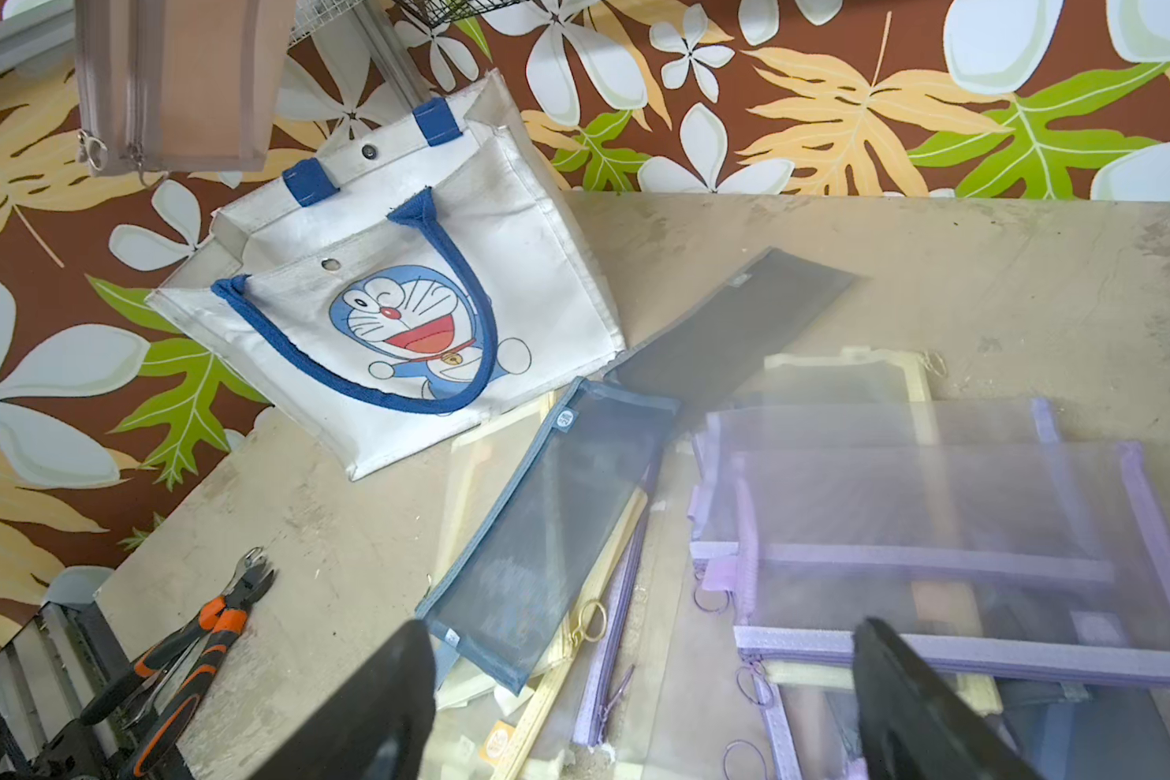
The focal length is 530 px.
What would you say the width of the canvas bag near (541, 245) is?
1: 7.3 inches
2: 12.3 inches
2

Give me the depth of the limp pencil pouch near (188, 24).
1: 43.8 inches
2: 6.8 inches
3: 12.6 inches
4: 23.5 inches
3

Measure how far the limp pencil pouch near (188, 24) and the canvas bag near (541, 245) are from each other.
1: 9.9 inches
2: 15.7 inches
1

